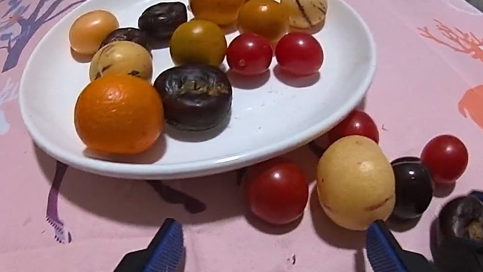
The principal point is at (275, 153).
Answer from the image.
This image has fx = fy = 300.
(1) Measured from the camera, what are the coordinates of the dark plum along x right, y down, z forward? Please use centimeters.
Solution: (6.5, 1.8, 12.6)
